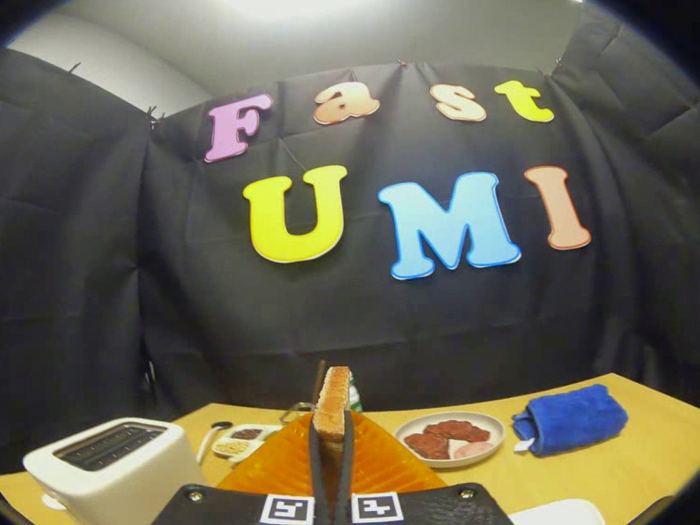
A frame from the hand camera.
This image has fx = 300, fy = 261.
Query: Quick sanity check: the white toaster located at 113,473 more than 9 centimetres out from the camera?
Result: Yes
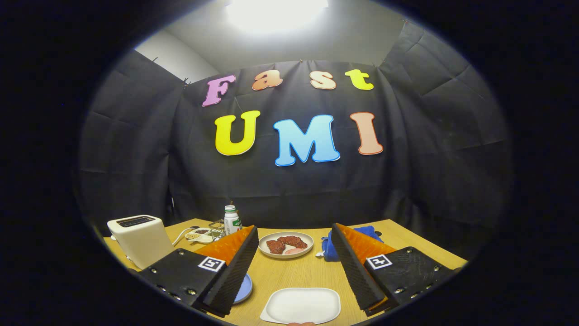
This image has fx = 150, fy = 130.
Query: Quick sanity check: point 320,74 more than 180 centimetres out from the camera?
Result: No
